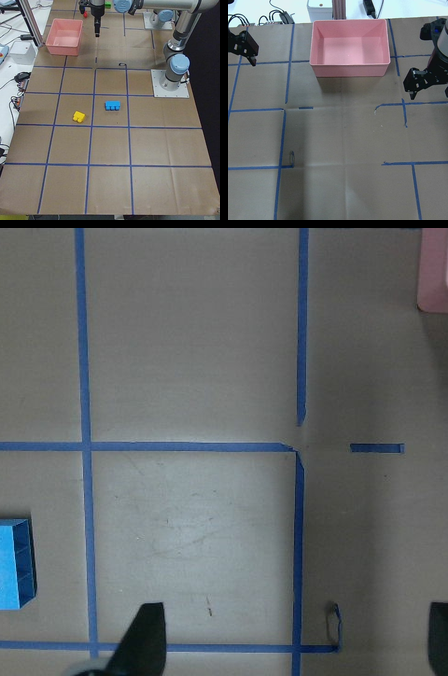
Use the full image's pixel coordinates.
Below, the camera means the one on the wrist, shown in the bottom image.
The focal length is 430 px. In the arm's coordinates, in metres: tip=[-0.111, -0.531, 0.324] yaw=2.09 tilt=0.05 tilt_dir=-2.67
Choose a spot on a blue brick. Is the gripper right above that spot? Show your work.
Blue brick: at (3, 562)
Spot straight below the gripper: (279, 486)
Offset right in the picture ~ -0.302 m
Offset up in the picture ~ -0.074 m
Picture right, in the arm's axes = (cos(yaw), sin(yaw)) = (cos(2.09), sin(2.09)) = (-0.496, 0.868)
Picture up, in the arm's axes = (-sin(yaw), cos(yaw)) = (-0.868, -0.496)
Move = offset right * picture right + offset up * picture up = -0.302 * (-0.496, 0.868) + (-0.074) * (-0.868, -0.496) = (0.214, -0.225) m
Goal = tip + move = (-0.111, -0.531) + (0.214, -0.225) = (0.103, -0.756) m
Distance to move = sqrt(0.214**2 + (-0.225)**2) = 0.311 m
Lined up (within 0.02 m)? 0.311 >= 0.02, so no
